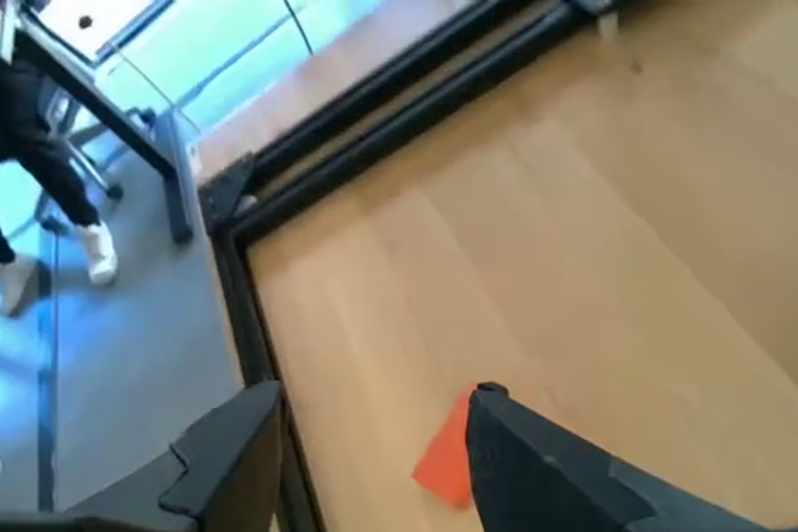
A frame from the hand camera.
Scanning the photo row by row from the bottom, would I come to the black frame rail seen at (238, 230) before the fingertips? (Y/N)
N.
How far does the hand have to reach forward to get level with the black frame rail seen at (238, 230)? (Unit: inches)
13.8 inches.
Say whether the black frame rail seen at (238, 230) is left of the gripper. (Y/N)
Y.
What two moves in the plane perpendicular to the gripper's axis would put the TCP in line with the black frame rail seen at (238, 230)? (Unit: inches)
3.2 inches to the left, 1.4 inches down.
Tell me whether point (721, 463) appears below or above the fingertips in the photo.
Below.
